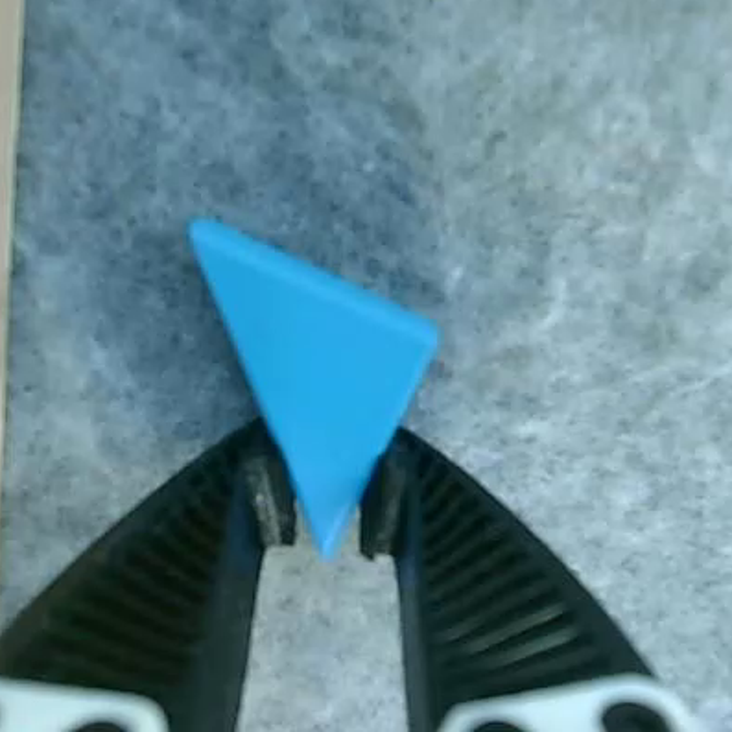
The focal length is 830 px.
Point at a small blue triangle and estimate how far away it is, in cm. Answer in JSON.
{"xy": [332, 358], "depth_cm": 10.6}
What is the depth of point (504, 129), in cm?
11.1
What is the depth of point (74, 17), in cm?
10.6
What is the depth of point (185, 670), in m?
0.080
